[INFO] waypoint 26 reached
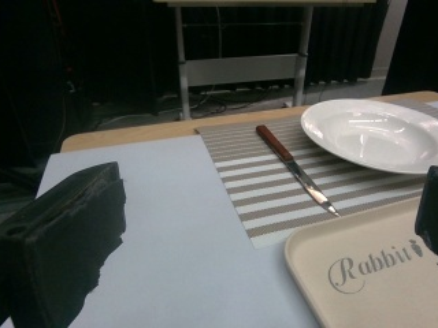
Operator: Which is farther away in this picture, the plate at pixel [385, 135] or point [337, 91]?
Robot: That's point [337, 91].
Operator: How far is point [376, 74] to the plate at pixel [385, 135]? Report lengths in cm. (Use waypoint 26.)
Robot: It's about 276 cm.
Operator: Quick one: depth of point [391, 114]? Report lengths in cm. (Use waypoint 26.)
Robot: Roughly 44 cm from the viewpoint.
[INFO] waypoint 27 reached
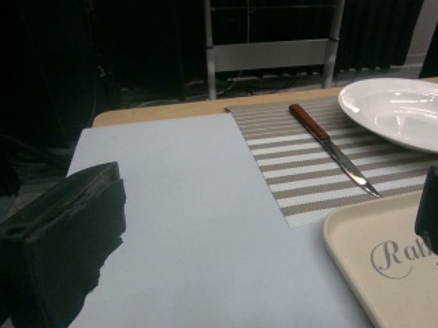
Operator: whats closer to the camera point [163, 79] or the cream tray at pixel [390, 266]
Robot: It looks like the cream tray at pixel [390, 266] is nearer.
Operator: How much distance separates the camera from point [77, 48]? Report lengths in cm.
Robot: That's 127 cm.
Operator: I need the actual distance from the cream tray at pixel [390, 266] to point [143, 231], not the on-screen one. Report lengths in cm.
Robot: roughly 20 cm
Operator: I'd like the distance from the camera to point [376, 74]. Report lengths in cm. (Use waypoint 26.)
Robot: It's about 274 cm away.
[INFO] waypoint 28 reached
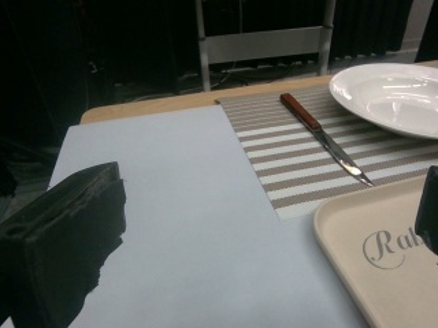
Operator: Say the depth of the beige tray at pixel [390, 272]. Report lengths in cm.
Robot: Roughly 20 cm.
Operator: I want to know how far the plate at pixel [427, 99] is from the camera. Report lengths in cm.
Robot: Close to 39 cm.
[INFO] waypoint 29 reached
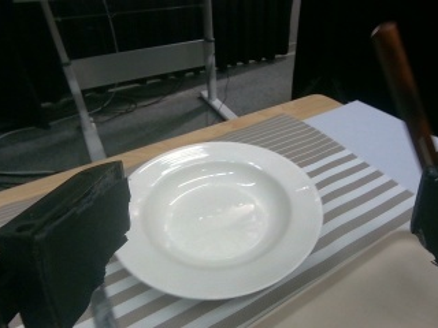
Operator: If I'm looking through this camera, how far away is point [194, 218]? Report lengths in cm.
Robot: Depth: 32 cm.
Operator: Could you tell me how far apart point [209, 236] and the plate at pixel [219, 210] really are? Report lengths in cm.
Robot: Looks like 4 cm.
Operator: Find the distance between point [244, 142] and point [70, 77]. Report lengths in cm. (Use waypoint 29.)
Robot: Estimated: 133 cm.
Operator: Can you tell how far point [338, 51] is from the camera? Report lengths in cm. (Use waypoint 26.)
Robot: 241 cm.
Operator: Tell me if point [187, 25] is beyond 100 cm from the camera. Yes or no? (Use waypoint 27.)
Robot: yes
